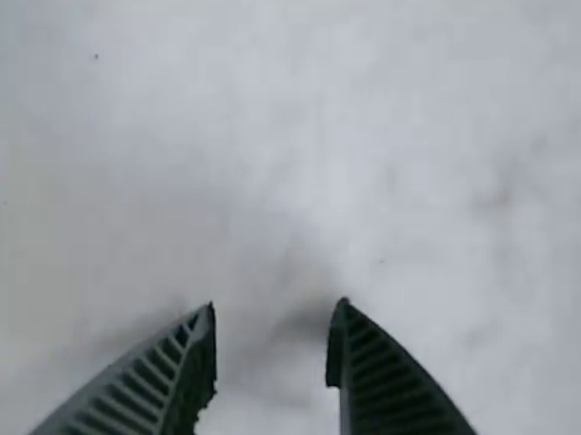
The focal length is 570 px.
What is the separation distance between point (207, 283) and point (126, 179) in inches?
1.22

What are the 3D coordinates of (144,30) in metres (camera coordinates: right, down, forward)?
(-0.034, -0.043, 0.130)

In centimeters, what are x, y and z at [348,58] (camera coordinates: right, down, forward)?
(1.3, -3.6, 13.0)

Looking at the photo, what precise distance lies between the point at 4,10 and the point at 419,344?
0.406 ft

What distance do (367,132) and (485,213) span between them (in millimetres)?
32

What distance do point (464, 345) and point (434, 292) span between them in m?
0.01

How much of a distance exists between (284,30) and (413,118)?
3.5cm

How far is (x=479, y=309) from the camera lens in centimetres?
13.1

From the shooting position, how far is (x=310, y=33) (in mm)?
130

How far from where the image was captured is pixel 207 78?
0.427 feet

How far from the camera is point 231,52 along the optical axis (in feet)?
0.43

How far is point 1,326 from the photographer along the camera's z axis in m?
0.13

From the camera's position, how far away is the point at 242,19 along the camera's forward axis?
0.13 meters

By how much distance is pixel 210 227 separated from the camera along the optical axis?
13.0 cm

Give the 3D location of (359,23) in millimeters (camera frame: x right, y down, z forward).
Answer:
(15, -44, 130)

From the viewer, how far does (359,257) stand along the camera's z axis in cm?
13.0

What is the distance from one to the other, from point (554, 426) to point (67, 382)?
11.2cm

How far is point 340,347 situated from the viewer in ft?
0.38
